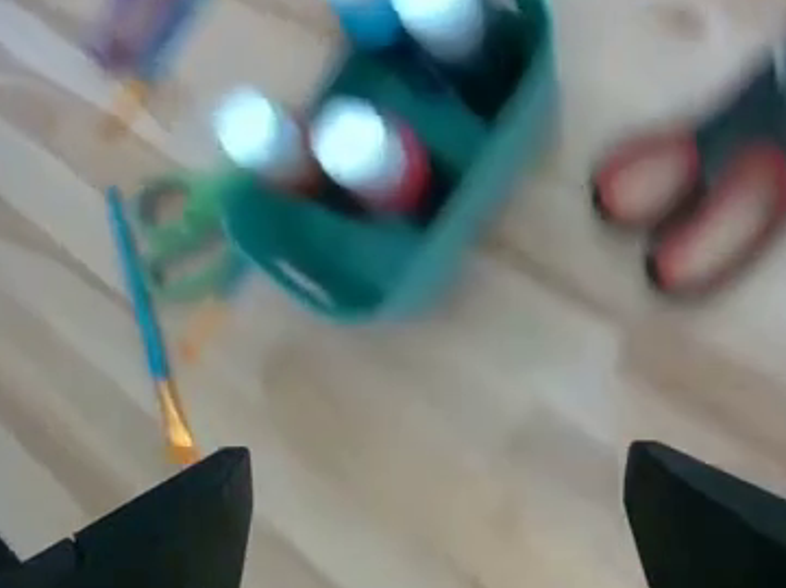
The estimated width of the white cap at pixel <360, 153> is 3 cm.
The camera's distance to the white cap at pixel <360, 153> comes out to 25 cm.
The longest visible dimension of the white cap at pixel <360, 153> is 4 cm.
